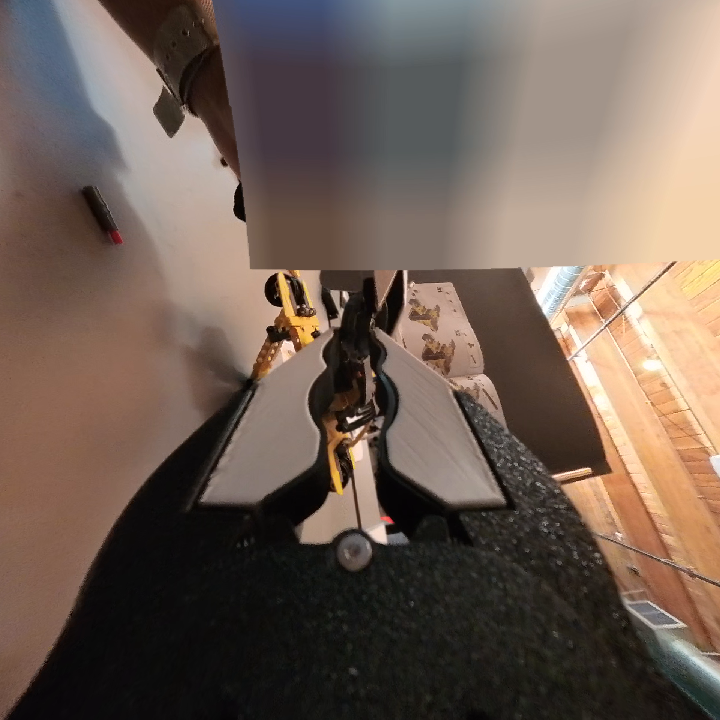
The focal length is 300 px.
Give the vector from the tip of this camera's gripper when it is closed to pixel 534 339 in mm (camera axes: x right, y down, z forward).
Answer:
(310, -22, 383)

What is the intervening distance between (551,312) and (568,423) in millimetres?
4377

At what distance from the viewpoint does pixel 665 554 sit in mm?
3843

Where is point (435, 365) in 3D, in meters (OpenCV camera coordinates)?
(0.121, 0.009, 0.483)

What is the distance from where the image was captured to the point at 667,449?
11.571ft

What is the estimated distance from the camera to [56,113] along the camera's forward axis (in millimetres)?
170

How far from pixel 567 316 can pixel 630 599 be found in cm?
424.7

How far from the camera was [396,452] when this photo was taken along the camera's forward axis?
0.075 m

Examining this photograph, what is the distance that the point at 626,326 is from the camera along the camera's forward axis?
372.8 centimetres

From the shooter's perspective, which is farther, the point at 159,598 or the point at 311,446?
the point at 311,446

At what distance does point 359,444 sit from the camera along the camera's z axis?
0.617m

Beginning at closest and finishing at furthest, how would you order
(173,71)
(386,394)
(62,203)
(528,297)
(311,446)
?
(311,446)
(386,394)
(62,203)
(173,71)
(528,297)

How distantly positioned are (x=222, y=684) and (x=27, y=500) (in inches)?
5.50

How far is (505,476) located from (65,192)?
24.6 cm

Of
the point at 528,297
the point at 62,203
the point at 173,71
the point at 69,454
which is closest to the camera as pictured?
the point at 69,454

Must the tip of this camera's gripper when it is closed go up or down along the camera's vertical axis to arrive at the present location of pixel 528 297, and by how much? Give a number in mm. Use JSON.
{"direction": "up", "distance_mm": 103}

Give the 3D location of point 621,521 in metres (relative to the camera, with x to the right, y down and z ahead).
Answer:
(3.672, 2.269, 4.246)

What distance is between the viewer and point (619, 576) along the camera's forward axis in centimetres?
472.7

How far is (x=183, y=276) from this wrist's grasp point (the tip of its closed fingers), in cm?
17.3

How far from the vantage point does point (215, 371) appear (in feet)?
0.814

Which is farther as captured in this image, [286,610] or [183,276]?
[183,276]

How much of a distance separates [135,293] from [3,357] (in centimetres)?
8.0

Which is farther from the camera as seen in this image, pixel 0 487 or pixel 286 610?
pixel 0 487

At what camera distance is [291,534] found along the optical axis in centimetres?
5.8

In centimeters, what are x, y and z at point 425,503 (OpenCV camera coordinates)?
(1.4, 3.2, 6.7)

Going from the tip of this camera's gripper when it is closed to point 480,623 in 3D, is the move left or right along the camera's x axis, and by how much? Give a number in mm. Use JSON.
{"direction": "right", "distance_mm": 18}

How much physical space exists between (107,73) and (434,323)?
0.452 meters
